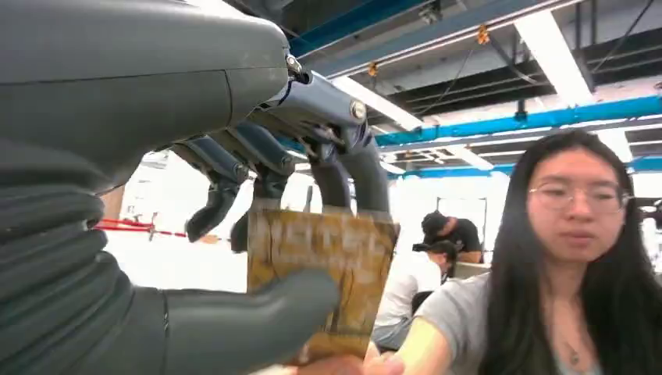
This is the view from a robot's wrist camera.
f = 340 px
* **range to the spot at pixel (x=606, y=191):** 51.9 centimetres
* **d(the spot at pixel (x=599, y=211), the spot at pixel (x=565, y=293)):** 14.2 centimetres
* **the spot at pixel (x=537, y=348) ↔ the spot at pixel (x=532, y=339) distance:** 1.3 centimetres
